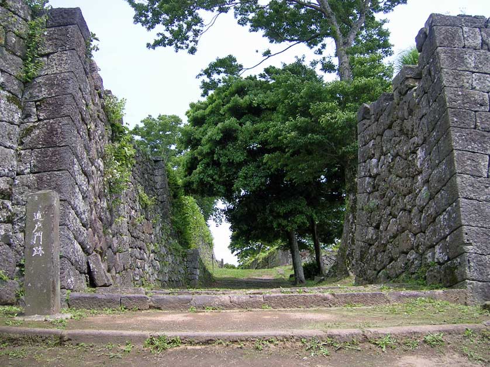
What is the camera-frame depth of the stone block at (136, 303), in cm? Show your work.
Edges: (120, 302), (149, 302)
Real size parallel to the image plane ≈ 31.7 cm
Size in pixels = 149 − 120 = 29 px
Focal length ≈ 460 px
Depth = focal length × real size ÷ size in pixels = 460 × 31.7 ÷ 29 = 502.8 cm
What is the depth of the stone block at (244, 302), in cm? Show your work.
Edges: (230, 302), (263, 301)
Real size parallel to the image plane ≈ 37.1 cm
Size in pixels = √((263 − 230)² + (302 − 301)²) = 33 px
Depth = focal length × real size ÷ size in pixels = 460 × 37.1 ÷ 33 = 517.2 cm
